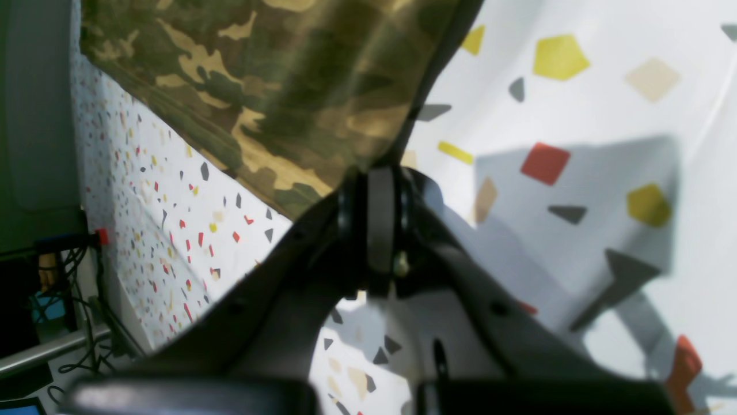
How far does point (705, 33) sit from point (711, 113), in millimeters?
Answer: It's about 17 millimeters.
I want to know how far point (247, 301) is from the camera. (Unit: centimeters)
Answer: It's 6.4 centimeters away.
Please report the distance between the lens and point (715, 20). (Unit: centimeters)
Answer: It's 6.5 centimeters away.
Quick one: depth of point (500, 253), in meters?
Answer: Looks like 0.102 meters.
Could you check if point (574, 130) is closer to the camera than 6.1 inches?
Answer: yep
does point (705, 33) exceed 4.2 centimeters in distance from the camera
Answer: yep
